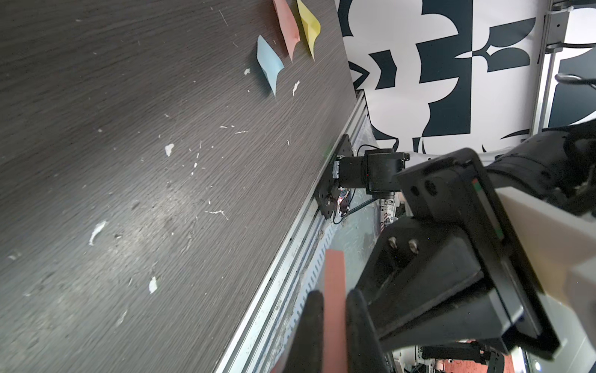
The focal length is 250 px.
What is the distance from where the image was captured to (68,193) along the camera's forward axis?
0.180 m

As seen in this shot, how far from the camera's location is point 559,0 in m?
0.407

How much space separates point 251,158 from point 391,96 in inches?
21.52

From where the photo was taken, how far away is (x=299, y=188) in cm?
41.7

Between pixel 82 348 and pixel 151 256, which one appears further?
pixel 151 256

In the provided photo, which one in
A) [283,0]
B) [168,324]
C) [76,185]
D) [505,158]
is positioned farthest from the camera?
[283,0]

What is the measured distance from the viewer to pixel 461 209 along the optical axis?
10.7cm

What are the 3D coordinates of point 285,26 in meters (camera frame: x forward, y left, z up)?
(0.364, 0.018, 0.224)

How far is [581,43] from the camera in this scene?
0.442 m

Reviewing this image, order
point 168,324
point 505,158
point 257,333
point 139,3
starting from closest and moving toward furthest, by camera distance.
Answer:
point 505,158 → point 139,3 → point 168,324 → point 257,333

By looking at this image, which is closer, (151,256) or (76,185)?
(76,185)

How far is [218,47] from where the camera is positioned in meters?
0.272

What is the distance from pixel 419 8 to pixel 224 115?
551 mm

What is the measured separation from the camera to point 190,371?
0.260m

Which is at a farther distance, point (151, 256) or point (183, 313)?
point (183, 313)

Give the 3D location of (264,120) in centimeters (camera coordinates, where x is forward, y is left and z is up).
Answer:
(34.0, 4.3, 8.4)

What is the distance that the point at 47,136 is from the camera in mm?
170

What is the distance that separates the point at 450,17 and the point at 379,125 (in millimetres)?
323

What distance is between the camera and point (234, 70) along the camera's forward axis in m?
0.293

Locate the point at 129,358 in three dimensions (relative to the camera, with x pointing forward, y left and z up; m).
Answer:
(0.215, 0.122, -0.117)

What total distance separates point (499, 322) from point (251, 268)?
264 mm

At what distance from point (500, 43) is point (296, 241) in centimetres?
62.1

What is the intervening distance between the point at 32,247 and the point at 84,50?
0.387 feet
